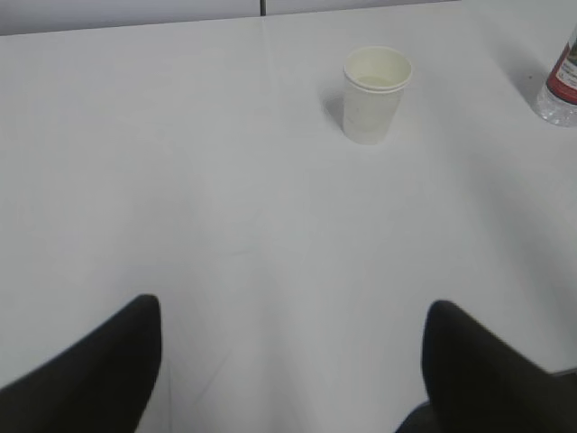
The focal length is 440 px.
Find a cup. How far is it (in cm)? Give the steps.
Position in the image: (377, 71)
Endpoints: (375, 143), (378, 46)
Span in pixels = √((378 - 375)² + (143 - 46)²) = 97 px
Real span ≈ 10.3 cm
Distance from the camera = focal length × real span / span in pixels = 440 × 10.3 / 97 = 46.7 cm
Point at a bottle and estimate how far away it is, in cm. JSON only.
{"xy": [555, 103], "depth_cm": 51.4}
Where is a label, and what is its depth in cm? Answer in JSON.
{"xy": [562, 81], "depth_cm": 49.6}
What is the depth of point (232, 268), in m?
0.392
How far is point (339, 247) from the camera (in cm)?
40.9
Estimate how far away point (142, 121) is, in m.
0.514
